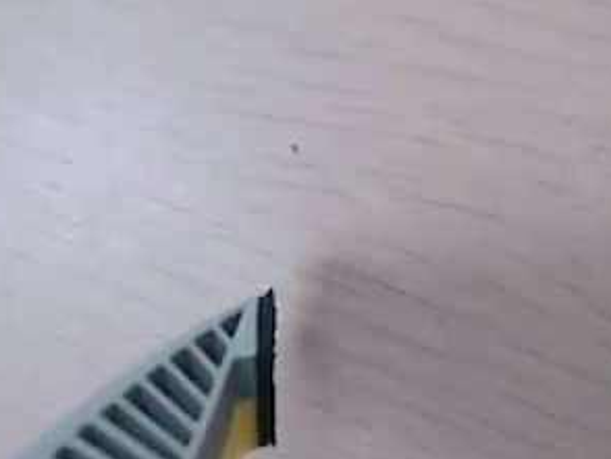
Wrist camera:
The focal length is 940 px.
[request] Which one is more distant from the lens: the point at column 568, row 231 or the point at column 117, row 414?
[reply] The point at column 568, row 231 lies farther out.
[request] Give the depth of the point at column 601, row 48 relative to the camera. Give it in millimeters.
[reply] The point at column 601, row 48 sits about 116 mm away.
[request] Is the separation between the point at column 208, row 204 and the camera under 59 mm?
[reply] No.
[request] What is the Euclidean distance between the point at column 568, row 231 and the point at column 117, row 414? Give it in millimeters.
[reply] roughly 61 mm
